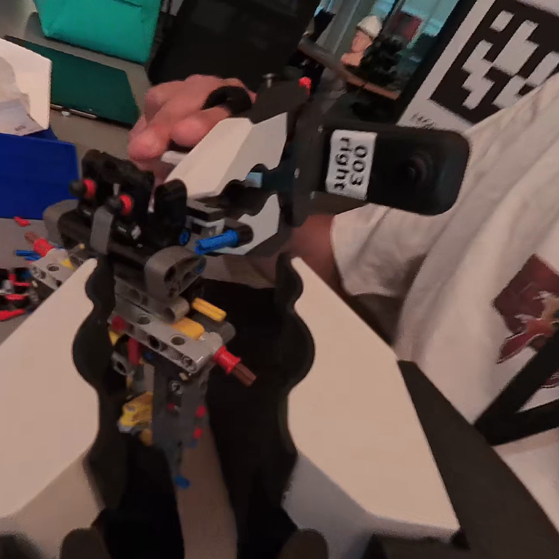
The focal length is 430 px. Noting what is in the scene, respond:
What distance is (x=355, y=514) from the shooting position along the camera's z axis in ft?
0.212

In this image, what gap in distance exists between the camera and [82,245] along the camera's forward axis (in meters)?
0.139

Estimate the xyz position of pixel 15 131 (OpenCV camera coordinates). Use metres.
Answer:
(-0.304, -0.168, 0.444)

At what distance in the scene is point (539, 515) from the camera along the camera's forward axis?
0.228 ft

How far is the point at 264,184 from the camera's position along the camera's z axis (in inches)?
10.21

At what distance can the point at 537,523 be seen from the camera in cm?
6.9

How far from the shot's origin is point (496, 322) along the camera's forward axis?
14.04 inches

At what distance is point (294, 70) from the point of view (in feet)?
15.178

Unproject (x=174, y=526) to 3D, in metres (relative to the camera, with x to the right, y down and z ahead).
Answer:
(-0.072, 0.163, 0.260)

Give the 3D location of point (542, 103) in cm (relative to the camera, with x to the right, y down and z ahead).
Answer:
(20.5, -14.2, 41.5)

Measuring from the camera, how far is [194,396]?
0.516 feet

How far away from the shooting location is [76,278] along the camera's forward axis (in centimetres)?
11.0
